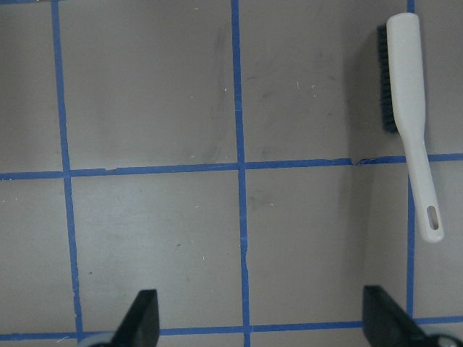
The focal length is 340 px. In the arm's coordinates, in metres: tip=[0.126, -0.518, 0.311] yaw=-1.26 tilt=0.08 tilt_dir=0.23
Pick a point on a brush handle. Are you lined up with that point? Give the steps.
Brush handle: pixel (404, 39)
Where the gripper would land: (242, 210)
Gap right in the picture ≈ 0.199 m
Gap up in the picture ≈ 0.212 m
Picture right, in the arm's axes = (cos(yaw), sin(yaw)) = (cos(-1.26), sin(-1.26)) = (0.306, -0.952)
Picture up, in the arm's axes = (-sin(yaw), cos(yaw)) = (0.952, 0.306)
Move = gap right × picture right + gap up × picture up = 0.199 × (0.306, -0.952) + 0.212 × (0.952, 0.306) = (0.263, -0.125) m
Target = tip + move = (0.126, -0.518) + (0.263, -0.125) = (0.389, -0.643) m
Length of the move = √(0.263² + (-0.125)²) = 0.291 m
Lined up (within 0.02 m)? 0.291 ≥ 0.02, so no
